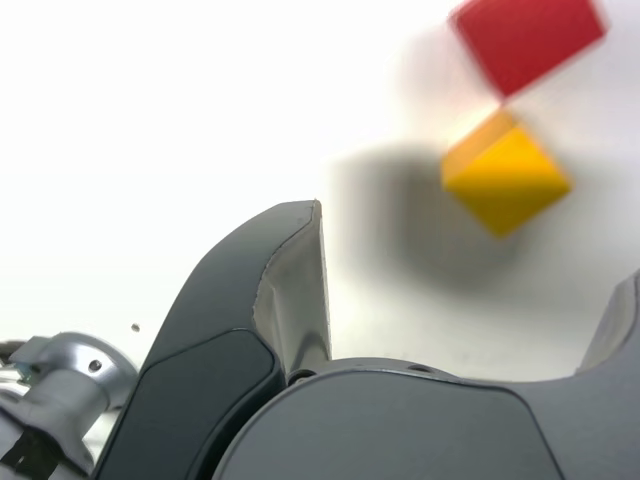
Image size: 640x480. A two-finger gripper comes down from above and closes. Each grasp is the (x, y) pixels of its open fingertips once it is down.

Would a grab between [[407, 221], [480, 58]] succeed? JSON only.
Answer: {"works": false, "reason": "slips"}

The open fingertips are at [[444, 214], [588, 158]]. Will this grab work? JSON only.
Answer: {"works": true}

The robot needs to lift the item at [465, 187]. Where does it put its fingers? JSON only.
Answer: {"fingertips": [[409, 165], [590, 163]]}

